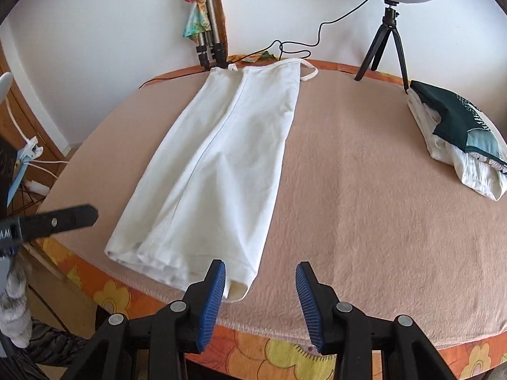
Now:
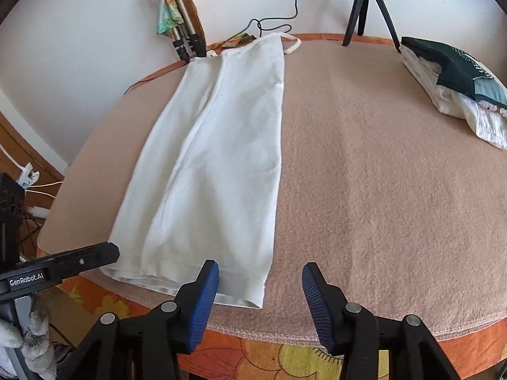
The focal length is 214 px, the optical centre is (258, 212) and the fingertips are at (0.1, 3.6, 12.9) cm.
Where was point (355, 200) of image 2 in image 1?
[342, 228]
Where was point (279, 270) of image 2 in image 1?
[272, 276]
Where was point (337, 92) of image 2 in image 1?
[342, 129]
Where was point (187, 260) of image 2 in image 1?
[189, 254]
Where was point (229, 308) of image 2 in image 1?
[228, 303]
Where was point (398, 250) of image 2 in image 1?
[373, 274]
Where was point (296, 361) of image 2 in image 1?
[279, 354]
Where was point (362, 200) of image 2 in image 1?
[348, 229]
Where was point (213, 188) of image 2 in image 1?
[217, 201]
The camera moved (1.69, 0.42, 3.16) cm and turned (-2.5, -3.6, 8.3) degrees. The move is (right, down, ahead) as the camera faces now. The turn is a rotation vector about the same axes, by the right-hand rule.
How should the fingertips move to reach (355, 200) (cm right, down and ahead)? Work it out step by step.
In image 1: (342, 228)
Lens distortion: small
With the camera's turn undone = (342, 228) rotated by (2.5, 3.6, -8.3) degrees = (359, 205)
Shift in y = 205 − 200 = 5 px, too small to triangulate
Depth ≈ 15.8 cm
Right of the camera ≈ 7.8 cm
Down from the camera ≈ -0.9 cm
From the fingertips = (right, down, depth) − fingertips = (7.8, -0.9, 15.8) − (0.1, 3.6, 12.9) = (7.7, -4.5, 2.9) cm
Between the fingers? no
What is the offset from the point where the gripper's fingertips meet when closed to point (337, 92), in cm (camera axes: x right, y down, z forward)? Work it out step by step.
In image 1: (342, 129)
Lens distortion: too large to triangulate
Depth ≈ 22.8 cm
Right of the camera ≈ 10.2 cm
Down from the camera ≈ -15.3 cm
From the fingertips = (right, down, depth) − fingertips = (10.2, -15.3, 22.8) − (0.1, 3.6, 12.9) = (10.1, -18.9, 9.9) cm
Between the fingers? no
